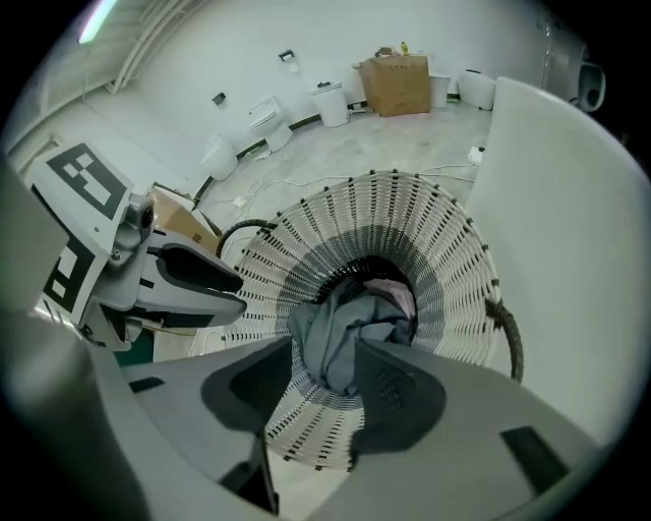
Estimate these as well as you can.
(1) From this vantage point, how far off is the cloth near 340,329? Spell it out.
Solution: three hundred seven millimetres
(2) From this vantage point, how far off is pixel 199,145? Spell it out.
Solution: one thousand seven hundred eighty-seven millimetres
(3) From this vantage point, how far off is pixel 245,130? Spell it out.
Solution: one thousand eight hundred thirty-five millimetres
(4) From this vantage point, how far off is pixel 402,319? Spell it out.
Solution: three hundred forty-eight millimetres
